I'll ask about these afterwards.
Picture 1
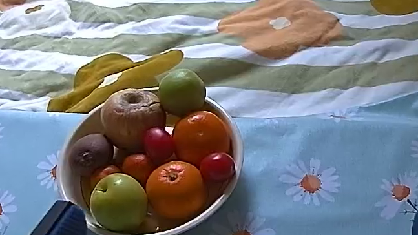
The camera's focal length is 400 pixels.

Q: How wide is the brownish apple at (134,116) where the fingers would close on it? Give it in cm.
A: 7.2 centimetres.
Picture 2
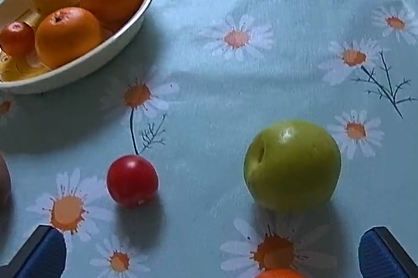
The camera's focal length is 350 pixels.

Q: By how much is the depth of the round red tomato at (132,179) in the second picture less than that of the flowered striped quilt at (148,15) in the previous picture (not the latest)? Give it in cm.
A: 79.4 centimetres.
